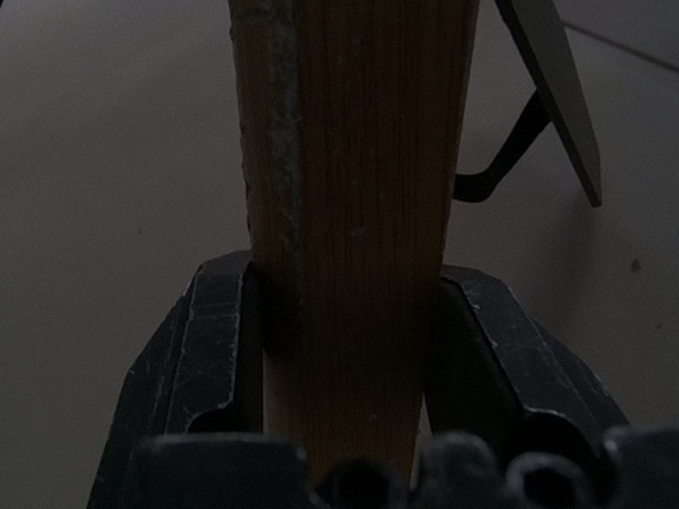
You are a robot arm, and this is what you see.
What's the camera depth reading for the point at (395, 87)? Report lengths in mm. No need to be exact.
75 millimetres
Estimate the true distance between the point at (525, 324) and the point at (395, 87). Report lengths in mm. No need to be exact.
34 millimetres
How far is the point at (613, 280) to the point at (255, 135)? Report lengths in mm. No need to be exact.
124 millimetres
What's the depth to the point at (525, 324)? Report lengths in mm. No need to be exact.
79 millimetres
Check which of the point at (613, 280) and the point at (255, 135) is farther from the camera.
the point at (613, 280)
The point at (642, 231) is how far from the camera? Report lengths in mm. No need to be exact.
174 millimetres
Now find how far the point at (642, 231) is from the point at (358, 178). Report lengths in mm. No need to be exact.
125 millimetres
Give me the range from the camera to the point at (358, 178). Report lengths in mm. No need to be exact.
79 millimetres
